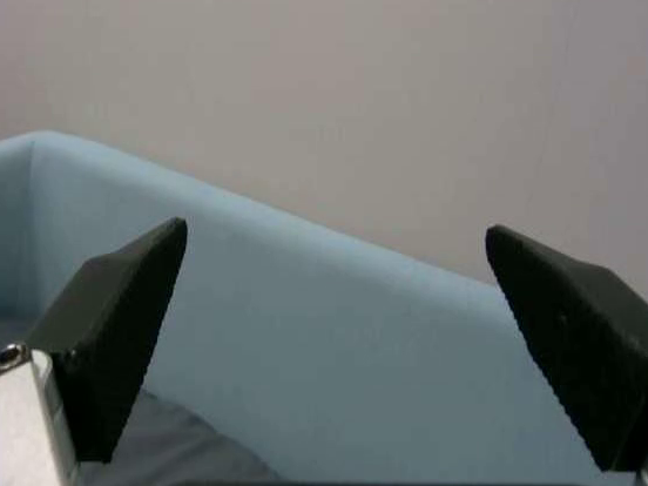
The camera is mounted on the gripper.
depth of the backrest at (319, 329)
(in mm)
around 386 millimetres
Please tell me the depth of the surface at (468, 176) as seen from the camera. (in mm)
around 442 millimetres
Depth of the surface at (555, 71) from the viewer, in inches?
around 16.0 inches
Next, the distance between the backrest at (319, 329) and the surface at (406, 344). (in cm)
around 8.6 centimetres
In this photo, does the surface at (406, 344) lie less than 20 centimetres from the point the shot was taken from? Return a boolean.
false
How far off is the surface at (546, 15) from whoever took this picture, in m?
around 0.404 metres
